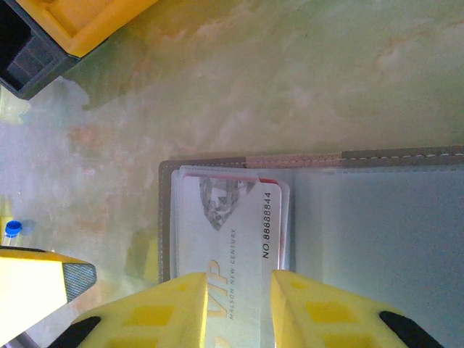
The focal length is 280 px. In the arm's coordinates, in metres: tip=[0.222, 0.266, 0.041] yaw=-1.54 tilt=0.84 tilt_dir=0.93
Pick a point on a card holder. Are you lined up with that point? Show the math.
Card holder: pixel (377, 232)
Going straight down, the gripper lands at: (271, 271)
Offset right in the image ≈ 0.037 m
Offset up in the image ≈ 0.018 m
Image right, in the arm's axes = (cos(yaw), sin(yaw)) = (cos(-1.54), sin(-1.54)) = (0.031, -1.000)
Image up, in the arm's axes = (-sin(yaw), cos(yaw)) = (1.000, 0.031)
Move = offset right · image right + offset up · image up = 0.037 · (0.031, -1.000) + 0.018 · (1.000, 0.031) = (0.019, -0.036) m
Goal = tip + move = (0.222, 0.266) + (0.019, -0.036) = (0.241, 0.230) m
Distance to move = √(0.019² + (-0.036)²) = 0.041 m
Lined up (within 0.02 m)? 0.041 ≥ 0.02, so no
